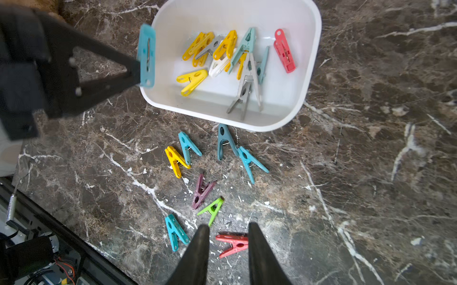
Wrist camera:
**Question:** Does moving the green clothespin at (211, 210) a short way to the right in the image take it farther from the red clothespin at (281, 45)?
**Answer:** no

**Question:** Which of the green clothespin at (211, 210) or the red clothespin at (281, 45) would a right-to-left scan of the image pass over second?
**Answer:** the green clothespin

